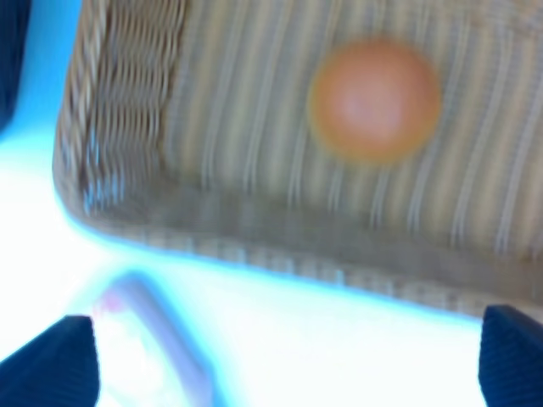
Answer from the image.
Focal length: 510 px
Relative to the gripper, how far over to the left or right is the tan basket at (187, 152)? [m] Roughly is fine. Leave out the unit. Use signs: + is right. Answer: -0.05
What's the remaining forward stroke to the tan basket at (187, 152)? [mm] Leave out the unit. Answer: 177
